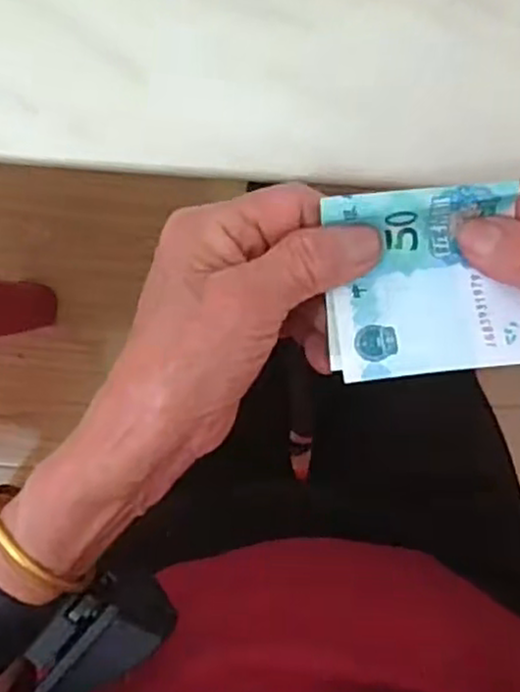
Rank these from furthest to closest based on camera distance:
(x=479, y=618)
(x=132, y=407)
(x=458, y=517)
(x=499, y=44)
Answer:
(x=458, y=517) > (x=479, y=618) > (x=499, y=44) > (x=132, y=407)

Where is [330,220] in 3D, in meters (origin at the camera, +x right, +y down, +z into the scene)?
(0.025, -0.046, 0.258)

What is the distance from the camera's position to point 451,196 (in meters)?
0.25

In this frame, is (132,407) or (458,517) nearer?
(132,407)

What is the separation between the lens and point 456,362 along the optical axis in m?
0.25

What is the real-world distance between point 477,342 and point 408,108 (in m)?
0.12

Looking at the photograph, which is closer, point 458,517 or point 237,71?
point 237,71

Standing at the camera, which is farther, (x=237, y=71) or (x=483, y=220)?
(x=237, y=71)

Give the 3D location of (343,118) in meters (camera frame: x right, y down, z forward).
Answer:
(0.037, -0.101, 0.312)

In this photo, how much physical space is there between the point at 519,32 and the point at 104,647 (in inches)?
12.22

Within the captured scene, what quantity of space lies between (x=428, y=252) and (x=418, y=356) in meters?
0.04

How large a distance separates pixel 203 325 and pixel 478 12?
190mm

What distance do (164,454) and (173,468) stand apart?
0.02 m

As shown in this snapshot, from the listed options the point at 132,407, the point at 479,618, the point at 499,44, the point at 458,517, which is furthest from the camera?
the point at 458,517

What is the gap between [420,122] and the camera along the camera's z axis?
0.31 m

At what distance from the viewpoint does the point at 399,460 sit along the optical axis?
0.52 metres

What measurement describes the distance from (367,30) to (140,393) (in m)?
0.19

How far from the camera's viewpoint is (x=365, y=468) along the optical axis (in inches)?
21.07

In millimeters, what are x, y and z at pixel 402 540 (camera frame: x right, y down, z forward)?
(99, 134, 511)

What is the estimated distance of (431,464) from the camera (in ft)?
1.66

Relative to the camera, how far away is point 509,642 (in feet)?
1.22

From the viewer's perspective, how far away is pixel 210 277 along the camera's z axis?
0.803 ft

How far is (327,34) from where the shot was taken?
0.31 meters
